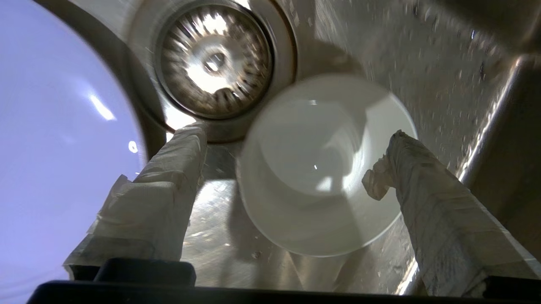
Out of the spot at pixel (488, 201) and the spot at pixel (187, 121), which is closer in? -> the spot at pixel (187, 121)
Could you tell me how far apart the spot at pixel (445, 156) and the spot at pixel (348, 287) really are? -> about 152 millimeters
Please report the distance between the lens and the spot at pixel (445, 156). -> about 250 millimeters
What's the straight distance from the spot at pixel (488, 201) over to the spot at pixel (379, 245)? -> about 101 millimeters
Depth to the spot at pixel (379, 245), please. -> about 255 millimeters
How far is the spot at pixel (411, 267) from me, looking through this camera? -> about 264 millimeters
